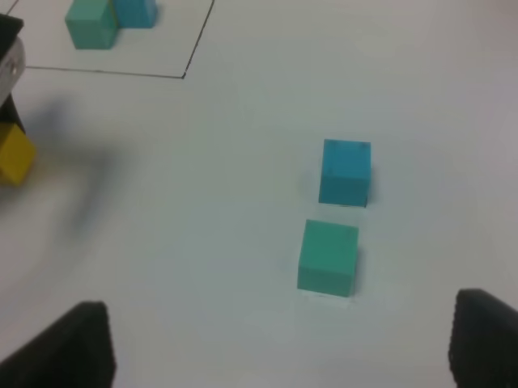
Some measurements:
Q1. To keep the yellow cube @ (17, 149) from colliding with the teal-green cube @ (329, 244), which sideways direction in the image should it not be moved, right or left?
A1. right

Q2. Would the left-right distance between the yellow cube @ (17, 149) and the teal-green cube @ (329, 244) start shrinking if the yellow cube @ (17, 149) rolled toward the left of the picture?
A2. no

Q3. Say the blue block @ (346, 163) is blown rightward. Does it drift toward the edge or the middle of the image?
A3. the edge

